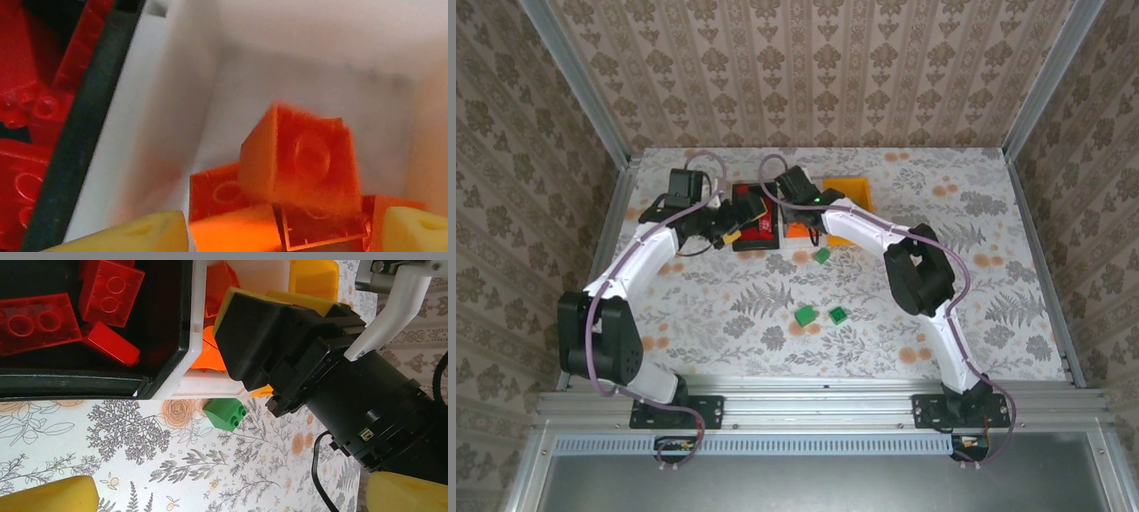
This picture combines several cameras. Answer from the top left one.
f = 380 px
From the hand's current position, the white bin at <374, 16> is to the right.
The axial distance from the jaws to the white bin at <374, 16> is 3 inches.
